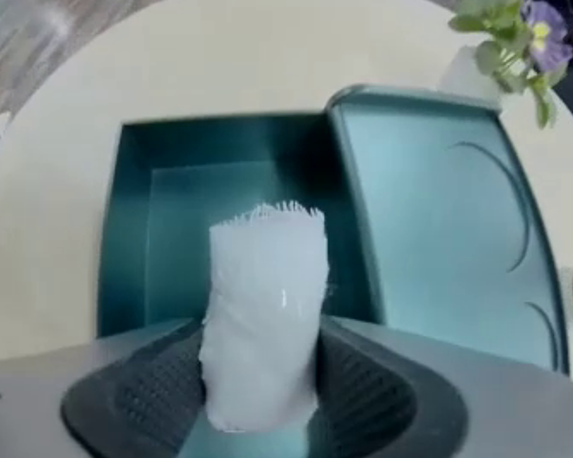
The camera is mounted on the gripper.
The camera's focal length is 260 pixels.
What is the distance between the spot at pixel (x=40, y=52) and the lid at (x=440, y=223), measured point to point in millimeters? Format: JSON

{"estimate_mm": 2108}

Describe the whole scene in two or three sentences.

A gripper with dark, textured fingers holds a white, cloth-like roll with a frayed end above an open teal box. The box's lid lies open to the right, and everything sits over a pale, rounded tabletop. A purple and yellow flower with green leaves is visible in the top right corner.

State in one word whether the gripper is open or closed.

Closed

Please determine whether the lid at (x=440, y=223) is closer to the camera than the spot at pixel (x=40, y=52). Format: JSON

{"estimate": true}

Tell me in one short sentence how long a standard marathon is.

A standard marathon is about 42.2 kilometres long.

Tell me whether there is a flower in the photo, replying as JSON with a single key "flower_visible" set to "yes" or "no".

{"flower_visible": "yes"}

